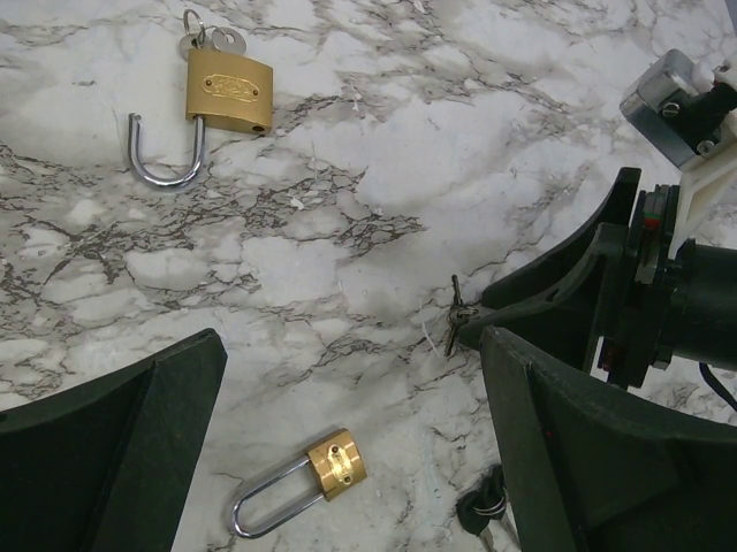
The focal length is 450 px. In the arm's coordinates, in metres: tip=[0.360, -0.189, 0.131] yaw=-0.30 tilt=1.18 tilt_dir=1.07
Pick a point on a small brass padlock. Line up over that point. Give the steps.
Small brass padlock: at (334, 459)
Spot straight below the gripper: (269, 364)
Gap right in the picture ~ 0.034 m
Gap up in the picture ~ -0.050 m
Picture right, in the arm's axes = (cos(yaw), sin(yaw)) = (cos(-0.30), sin(-0.30)) = (0.955, -0.296)
Picture up, in the arm's axes = (-sin(yaw), cos(yaw)) = (0.296, 0.955)
Move = gap right * picture right + gap up * picture up = 0.034 * (0.955, -0.296) + (-0.050) * (0.296, 0.955) = (0.018, -0.058) m
Target = tip + move = (0.360, -0.189) + (0.018, -0.058) = (0.378, -0.247) m
Length of the move = sqrt(0.018**2 + (-0.058)**2) = 0.061 m
Lined up before moving (within 0.02 m)? 0.061 >= 0.02, so no
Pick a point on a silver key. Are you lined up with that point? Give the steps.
Silver key: at (228, 40)
Spot straight below the gripper: (269, 364)
Gap right in the picture ~ -0.039 m
Gap up in the picture ~ 0.190 m
Picture right, in the arm's axes = (cos(yaw), sin(yaw)) = (cos(-0.30), sin(-0.30)) = (0.955, -0.296)
Picture up, in the arm's axes = (-sin(yaw), cos(yaw)) = (0.296, 0.955)
Move = gap right * picture right + gap up * picture up = -0.039 * (0.955, -0.296) + 0.190 * (0.296, 0.955) = (0.019, 0.193) m
Target = tip + move = (0.360, -0.189) + (0.019, 0.193) = (0.379, 0.004) m
Length of the move = sqrt(0.019**2 + 0.193**2) = 0.194 m
Lined up (within 0.02 m)? 0.194 >= 0.02, so no
